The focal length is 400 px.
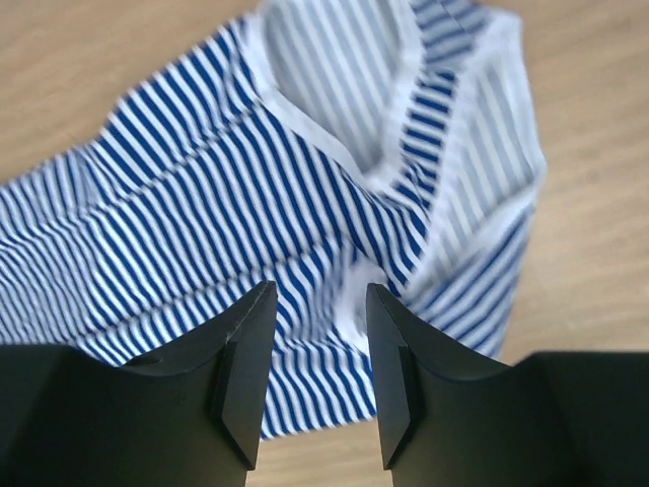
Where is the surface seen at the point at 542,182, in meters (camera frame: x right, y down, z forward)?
(0.123, -0.035, 0.225)

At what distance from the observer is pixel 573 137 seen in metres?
0.217

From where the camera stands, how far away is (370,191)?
0.800ft

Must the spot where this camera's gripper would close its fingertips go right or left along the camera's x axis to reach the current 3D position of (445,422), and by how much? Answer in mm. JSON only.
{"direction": "right", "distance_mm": 20}

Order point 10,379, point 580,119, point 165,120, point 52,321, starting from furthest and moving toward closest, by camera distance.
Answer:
point 52,321, point 165,120, point 580,119, point 10,379

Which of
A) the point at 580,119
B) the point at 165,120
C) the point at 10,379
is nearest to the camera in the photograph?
the point at 10,379

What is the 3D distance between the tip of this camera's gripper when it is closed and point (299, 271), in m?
0.116

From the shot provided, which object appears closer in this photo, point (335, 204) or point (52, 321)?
point (335, 204)

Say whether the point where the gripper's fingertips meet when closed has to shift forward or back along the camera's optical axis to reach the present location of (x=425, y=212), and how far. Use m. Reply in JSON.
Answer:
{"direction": "forward", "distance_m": 0.091}

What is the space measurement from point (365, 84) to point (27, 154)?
249 millimetres

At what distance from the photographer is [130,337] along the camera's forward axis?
0.985 feet

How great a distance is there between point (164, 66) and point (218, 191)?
0.281ft

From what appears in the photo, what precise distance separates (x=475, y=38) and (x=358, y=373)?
218mm

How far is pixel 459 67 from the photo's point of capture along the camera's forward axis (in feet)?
0.720

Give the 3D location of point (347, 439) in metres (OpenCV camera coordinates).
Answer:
(0.016, 0.144, 0.289)

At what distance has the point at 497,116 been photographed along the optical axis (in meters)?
0.222

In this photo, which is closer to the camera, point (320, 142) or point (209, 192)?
point (320, 142)

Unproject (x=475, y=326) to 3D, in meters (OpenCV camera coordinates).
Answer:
(0.095, 0.053, 0.251)

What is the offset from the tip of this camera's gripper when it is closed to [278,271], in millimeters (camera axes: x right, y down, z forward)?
(-29, 1, 117)

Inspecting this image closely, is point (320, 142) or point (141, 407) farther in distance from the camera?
point (320, 142)

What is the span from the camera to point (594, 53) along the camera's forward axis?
0.206 metres

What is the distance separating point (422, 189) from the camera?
238 millimetres

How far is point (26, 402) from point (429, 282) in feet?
0.778

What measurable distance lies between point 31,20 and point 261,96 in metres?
0.169

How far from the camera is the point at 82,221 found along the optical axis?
28.9 cm

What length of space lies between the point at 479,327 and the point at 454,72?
154mm

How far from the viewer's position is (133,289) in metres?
0.293
